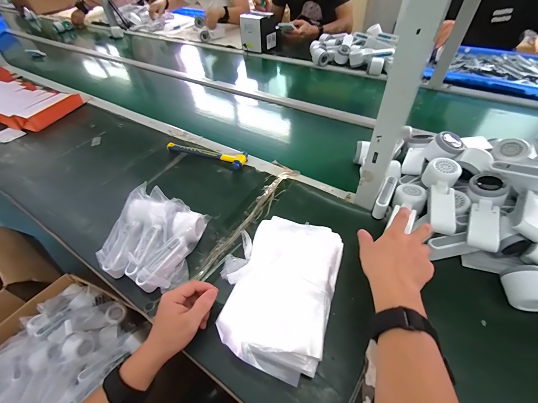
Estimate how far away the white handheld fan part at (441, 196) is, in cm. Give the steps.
Edge pixels: (443, 157), (436, 232)
Real size across the line of sight ≈ 14.3 cm
Apparent size = √((443 − 436)² + (232 − 157)²) = 75 px
Focal length ≈ 250 px
Depth = focal length × real size ÷ apparent size = 250 × 14.3 ÷ 75 = 47.7 cm
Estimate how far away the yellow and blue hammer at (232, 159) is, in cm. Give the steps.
Edge pixels: (167, 148), (247, 160)
Real size across the line of sight ≈ 22.8 cm
Apparent size = √((247 − 167)² + (160 − 148)²) = 81 px
Depth = focal length × real size ÷ apparent size = 250 × 22.8 ÷ 81 = 70.4 cm
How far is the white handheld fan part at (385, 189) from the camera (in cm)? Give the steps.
Edge pixels: (398, 161), (376, 219)
Real size across the line of sight ≈ 13.4 cm
Apparent size = √((398 − 376)² + (219 − 161)²) = 62 px
Depth = focal length × real size ÷ apparent size = 250 × 13.4 ÷ 62 = 54.0 cm
